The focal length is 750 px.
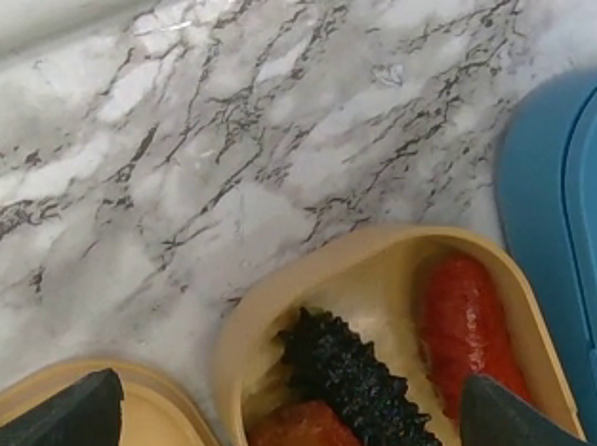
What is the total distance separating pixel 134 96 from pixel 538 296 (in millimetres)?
149

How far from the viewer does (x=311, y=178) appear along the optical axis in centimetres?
25.2

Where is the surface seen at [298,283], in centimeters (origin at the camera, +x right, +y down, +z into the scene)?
(0.0, 1.8, 21.8)

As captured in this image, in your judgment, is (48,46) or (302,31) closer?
(48,46)

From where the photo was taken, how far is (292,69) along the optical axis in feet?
0.81

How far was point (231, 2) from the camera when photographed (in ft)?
0.79

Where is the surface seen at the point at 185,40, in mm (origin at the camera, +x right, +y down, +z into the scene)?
(-34, -56, 238)

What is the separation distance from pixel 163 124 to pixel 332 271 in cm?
7.2

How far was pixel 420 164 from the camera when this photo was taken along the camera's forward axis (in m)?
0.26

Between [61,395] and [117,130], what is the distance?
0.12 meters

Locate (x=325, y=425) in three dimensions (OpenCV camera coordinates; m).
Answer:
(0.008, 0.062, 0.225)

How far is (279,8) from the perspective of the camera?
0.25 metres

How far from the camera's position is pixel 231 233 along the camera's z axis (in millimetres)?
245

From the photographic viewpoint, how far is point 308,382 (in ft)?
0.77

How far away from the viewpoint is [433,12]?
26.2 cm

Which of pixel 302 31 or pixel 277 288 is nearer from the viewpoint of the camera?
pixel 277 288

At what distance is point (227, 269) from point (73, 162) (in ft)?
0.19

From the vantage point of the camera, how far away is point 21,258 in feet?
0.74

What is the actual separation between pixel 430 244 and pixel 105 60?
116mm

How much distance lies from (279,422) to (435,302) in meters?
0.06
